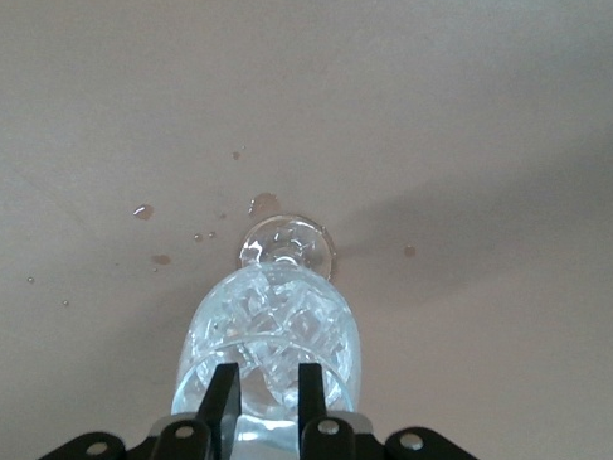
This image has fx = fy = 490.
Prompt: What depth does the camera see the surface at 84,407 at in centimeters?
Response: 38.5 cm

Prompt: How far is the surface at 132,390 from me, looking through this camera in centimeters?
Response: 38.1 cm

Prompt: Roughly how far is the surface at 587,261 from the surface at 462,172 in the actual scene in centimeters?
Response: 11.3 cm

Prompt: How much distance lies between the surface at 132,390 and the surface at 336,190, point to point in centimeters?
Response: 22.1 cm

